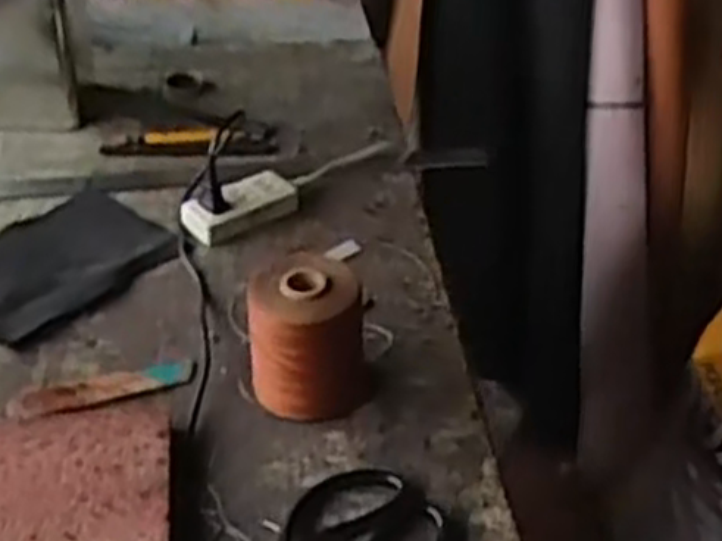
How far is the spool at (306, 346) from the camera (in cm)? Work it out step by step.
Edges: (306, 251), (306, 422)
Physical span: about 12.4 cm
Span in pixels = 422 - 251 = 171 px
Focal length: about 1110 px
Depth = focal length * physical span / span in pixels = 1110 * 12.4 / 171 = 80.5 cm
